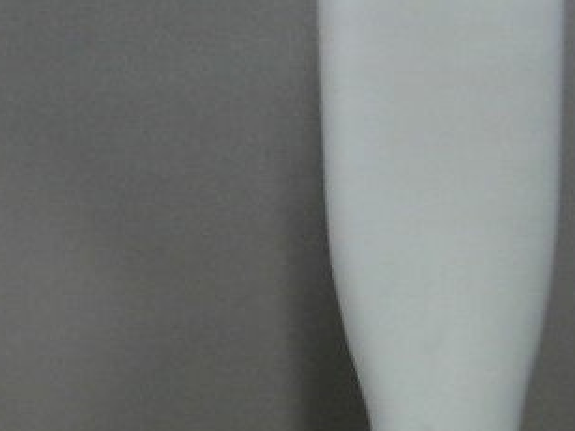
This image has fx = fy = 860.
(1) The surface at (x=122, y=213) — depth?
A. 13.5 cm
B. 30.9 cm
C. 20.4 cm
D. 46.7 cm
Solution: B
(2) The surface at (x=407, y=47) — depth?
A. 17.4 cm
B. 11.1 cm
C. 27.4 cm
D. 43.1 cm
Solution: B
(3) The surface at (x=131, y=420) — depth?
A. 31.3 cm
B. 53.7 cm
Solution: A
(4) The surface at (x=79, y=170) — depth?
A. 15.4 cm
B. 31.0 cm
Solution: B
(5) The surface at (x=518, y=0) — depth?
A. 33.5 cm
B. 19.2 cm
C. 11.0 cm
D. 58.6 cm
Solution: C
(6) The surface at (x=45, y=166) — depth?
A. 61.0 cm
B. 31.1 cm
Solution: B
